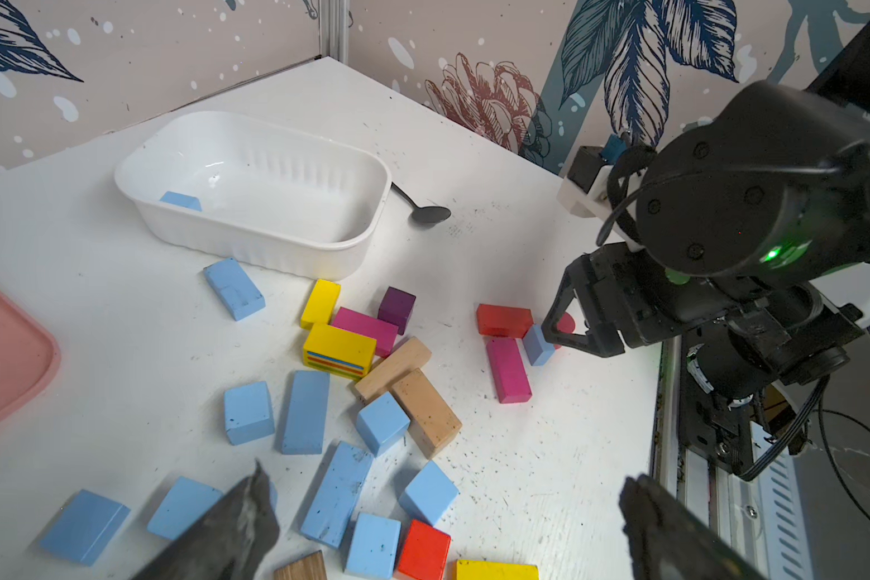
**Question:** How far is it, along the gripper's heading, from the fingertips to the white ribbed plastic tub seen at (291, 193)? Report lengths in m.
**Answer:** 0.403 m

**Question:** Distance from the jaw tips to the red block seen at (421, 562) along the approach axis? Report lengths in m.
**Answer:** 0.076 m

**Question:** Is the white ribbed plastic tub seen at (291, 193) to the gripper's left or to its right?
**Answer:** Left

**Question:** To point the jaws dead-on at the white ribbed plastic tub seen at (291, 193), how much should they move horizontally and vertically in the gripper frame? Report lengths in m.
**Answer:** 0.190 m left, then 0.037 m down

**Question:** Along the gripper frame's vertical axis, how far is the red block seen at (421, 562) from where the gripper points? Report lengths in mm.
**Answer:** 175 mm down

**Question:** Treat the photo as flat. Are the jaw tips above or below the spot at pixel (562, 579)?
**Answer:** Above

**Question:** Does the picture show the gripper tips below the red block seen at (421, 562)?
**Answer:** No

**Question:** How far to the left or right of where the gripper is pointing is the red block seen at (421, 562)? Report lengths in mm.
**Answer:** 14 mm left

